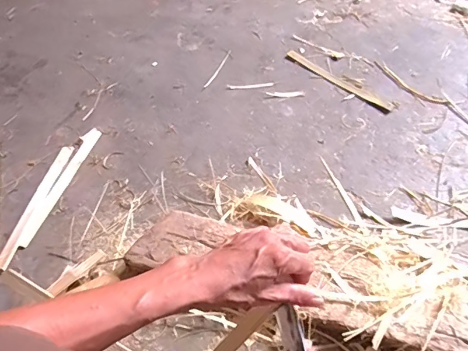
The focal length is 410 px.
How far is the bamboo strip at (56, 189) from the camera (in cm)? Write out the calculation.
Opposite edges: (96, 128), (18, 247)
Physical size ~ 30.2 cm
Size in pixels = sqrt((96 - 18)**2 + (247 - 128)**2) = 142 px
Distance from the camera = focal length * physical size / size in pixels = 410 * 30.2 / 142 = 87.2 cm
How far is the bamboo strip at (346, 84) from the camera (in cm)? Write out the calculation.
Opposite edges: (287, 52), (392, 110)
Physical size ~ 29.1 cm
Size in pixels = sqrt((392 - 287)**2 + (110 - 52)**2) = 120 px
Distance from the camera = focal length * physical size / size in pixels = 410 * 29.1 / 120 = 99.4 cm
